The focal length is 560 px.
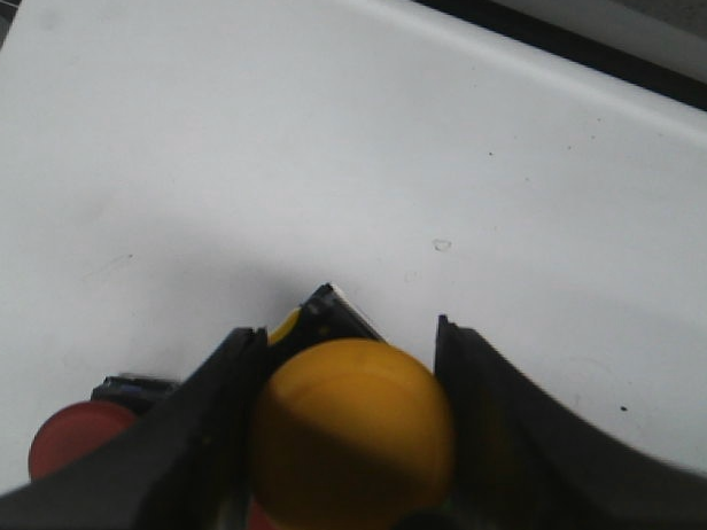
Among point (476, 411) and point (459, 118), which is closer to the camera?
point (476, 411)

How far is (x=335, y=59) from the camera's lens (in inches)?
11.04

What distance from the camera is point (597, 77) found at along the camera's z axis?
0.977ft

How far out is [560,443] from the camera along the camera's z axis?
7.7 cm

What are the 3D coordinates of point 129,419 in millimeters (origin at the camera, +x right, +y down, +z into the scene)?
(-78, 53, 199)

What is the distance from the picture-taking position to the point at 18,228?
10.11 inches

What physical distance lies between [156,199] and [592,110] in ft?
0.745

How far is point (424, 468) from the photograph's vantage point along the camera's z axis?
9.9 centimetres

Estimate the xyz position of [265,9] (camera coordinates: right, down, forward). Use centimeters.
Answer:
(-4.4, -12.8, 27.7)

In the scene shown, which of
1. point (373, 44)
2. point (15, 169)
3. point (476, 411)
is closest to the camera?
point (476, 411)

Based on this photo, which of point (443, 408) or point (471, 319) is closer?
point (443, 408)

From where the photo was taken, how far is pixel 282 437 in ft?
0.331

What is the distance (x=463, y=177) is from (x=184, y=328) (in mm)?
155

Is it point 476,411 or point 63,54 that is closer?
point 476,411

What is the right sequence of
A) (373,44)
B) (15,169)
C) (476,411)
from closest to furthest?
(476,411) < (15,169) < (373,44)

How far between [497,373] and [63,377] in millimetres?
222

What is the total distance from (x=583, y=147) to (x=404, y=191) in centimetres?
9.9

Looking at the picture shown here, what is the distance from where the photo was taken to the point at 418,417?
102 millimetres

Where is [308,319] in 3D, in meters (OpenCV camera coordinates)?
(-0.011, 0.013, 0.134)

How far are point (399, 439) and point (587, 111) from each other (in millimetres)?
253

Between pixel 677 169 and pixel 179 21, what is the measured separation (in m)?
0.268

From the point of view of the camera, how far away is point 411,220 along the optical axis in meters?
0.281

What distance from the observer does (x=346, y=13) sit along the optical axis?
0.282 m
